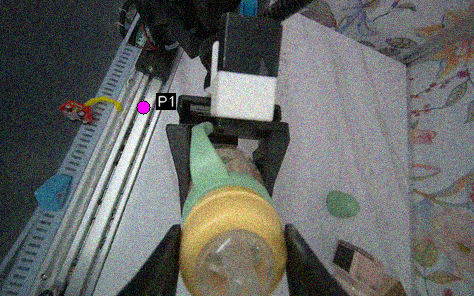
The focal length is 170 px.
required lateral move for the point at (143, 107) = Left.
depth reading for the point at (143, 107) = 36.1 centimetres.
